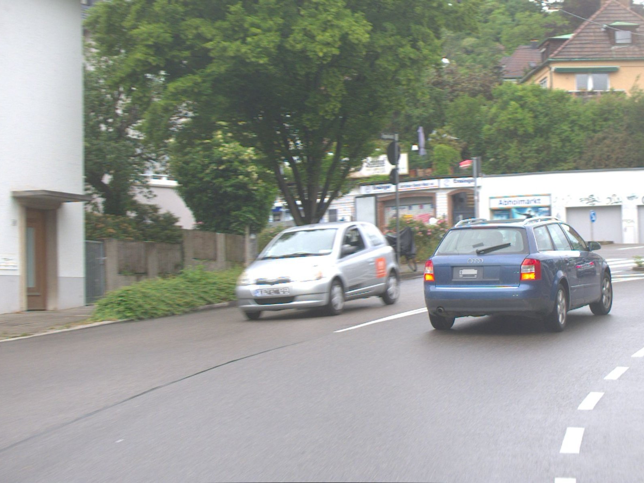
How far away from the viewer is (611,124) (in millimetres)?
65112

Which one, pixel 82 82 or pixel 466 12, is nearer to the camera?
pixel 82 82

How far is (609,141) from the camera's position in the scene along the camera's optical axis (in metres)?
64.3

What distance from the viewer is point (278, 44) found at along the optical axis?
28.1 meters

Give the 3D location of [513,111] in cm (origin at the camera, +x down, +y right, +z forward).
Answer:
(-620, 917, 6613)

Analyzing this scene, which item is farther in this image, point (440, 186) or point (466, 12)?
point (440, 186)

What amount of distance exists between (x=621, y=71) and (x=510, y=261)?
63936 millimetres

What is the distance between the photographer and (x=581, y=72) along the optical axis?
255 ft

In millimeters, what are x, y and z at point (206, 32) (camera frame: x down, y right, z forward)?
(-4438, -2469, 29471)

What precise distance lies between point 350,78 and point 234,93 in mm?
2539

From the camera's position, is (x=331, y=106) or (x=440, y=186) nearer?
(x=331, y=106)

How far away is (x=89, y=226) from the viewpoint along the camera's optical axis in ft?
98.9

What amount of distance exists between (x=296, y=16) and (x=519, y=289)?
15086mm

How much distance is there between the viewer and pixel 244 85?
2954cm

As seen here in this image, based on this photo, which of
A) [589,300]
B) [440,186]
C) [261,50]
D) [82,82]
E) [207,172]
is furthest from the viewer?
[440,186]

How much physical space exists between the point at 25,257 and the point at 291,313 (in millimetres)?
6994

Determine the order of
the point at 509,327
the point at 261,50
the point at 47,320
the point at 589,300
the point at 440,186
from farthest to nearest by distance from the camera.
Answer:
the point at 440,186 > the point at 261,50 > the point at 47,320 > the point at 589,300 > the point at 509,327

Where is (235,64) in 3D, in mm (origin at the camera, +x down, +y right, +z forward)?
(-3720, -1833, 29137)

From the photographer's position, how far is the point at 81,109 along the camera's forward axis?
30003 millimetres

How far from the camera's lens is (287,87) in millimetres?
31045

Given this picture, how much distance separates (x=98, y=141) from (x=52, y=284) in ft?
20.6

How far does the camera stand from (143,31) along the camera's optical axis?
95.2ft

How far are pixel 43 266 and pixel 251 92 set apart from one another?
6637 mm
